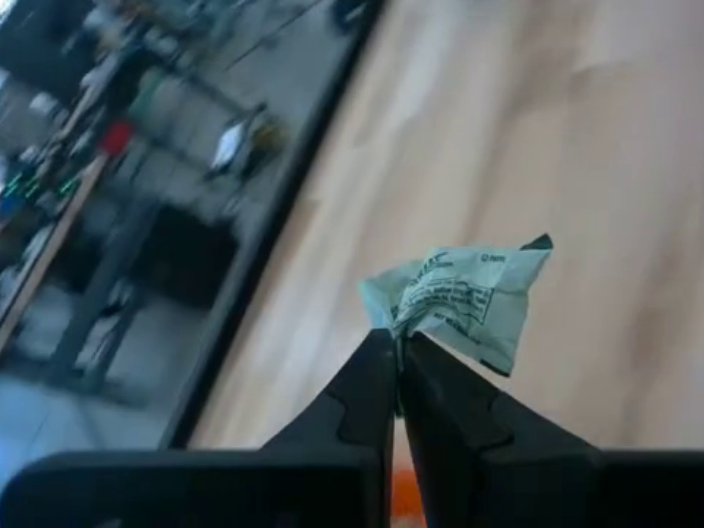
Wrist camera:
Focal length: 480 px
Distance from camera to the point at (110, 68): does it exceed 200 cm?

Yep

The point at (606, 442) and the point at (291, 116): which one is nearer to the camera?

In this photo, of the point at (606, 442) and the point at (291, 116), the one closer to the camera is the point at (606, 442).

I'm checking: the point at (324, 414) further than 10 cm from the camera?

Nope

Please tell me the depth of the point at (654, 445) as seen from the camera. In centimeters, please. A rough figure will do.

The camera depth at the point at (654, 445) is 17 cm.

